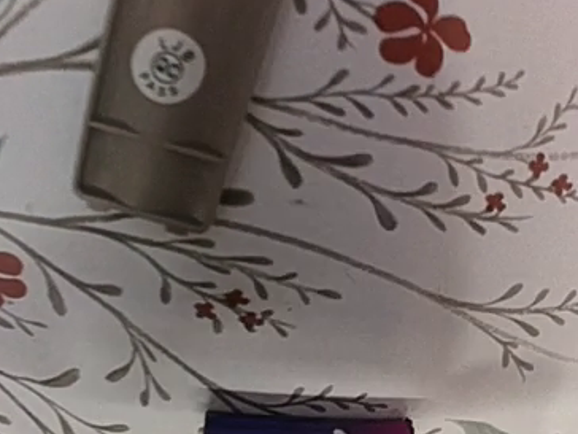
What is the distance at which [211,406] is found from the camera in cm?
10.7

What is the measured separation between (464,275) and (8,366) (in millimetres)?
95

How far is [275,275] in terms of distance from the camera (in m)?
0.094

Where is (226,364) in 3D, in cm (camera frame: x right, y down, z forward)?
(-1.2, 2.9, 10.2)

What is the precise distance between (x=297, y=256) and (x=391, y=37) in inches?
1.55

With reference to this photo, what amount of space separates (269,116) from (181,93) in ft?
0.045

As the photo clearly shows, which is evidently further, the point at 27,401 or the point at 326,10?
the point at 27,401

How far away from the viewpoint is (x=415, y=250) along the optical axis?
0.304 feet

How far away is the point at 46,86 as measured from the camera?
3.08 inches

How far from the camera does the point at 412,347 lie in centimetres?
10.2

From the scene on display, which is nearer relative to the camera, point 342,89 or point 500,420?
point 342,89

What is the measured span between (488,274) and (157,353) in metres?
0.064

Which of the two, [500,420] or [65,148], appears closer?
[65,148]

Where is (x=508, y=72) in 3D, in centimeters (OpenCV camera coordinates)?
(3.5, -2.3, 8.0)

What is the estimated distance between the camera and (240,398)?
0.106 metres

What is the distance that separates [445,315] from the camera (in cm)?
9.9

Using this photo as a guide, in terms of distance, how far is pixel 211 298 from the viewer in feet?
0.313

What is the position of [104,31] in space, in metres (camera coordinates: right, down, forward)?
(-0.027, -0.028, 0.074)

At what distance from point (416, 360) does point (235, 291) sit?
0.127 ft

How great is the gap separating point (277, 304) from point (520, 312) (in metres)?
0.048

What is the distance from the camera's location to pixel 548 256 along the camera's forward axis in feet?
0.309
